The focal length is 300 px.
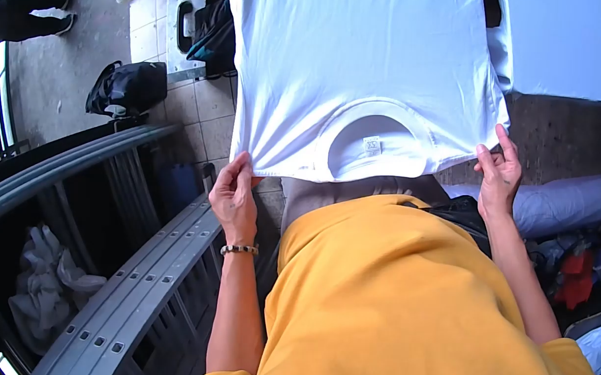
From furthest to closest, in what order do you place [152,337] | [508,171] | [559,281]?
[559,281] > [152,337] > [508,171]

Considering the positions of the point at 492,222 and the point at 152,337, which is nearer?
the point at 492,222

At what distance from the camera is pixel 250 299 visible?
427 mm

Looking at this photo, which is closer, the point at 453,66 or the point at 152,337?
the point at 453,66

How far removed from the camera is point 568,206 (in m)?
1.023

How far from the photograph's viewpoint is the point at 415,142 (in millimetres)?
456

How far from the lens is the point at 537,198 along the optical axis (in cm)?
108.5

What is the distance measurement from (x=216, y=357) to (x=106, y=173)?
116.5 cm

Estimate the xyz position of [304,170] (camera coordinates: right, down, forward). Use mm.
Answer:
(7, -26, 477)

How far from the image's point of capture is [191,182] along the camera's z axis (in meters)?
1.564

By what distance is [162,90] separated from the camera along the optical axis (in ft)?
4.656

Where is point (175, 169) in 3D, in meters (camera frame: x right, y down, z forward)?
(-0.690, -0.099, 1.556)

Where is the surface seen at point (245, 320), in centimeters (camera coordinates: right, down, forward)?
(-8.5, 18.8, 40.2)

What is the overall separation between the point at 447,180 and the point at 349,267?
1.125m

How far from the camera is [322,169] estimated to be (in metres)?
0.467

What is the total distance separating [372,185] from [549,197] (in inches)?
46.83

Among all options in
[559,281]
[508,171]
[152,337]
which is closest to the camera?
[508,171]

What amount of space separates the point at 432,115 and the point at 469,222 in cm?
18.6

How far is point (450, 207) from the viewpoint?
1.556 feet

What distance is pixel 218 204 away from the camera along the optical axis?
46.4cm

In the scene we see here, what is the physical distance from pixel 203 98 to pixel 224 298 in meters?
1.249

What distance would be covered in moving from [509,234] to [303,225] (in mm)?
324
